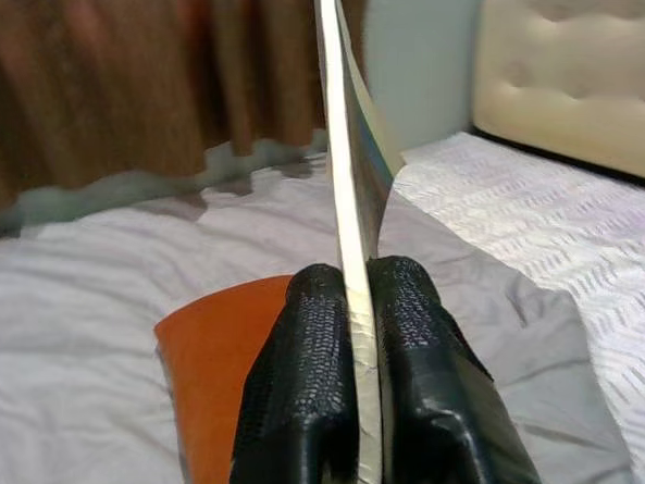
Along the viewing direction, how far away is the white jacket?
I can't spot any white jacket.
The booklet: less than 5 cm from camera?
nope
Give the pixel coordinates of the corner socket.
This image doesn't seem to have a corner socket in it.
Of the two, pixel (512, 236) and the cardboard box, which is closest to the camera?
I can't answer that: there isn't a cardboard box in the photo.
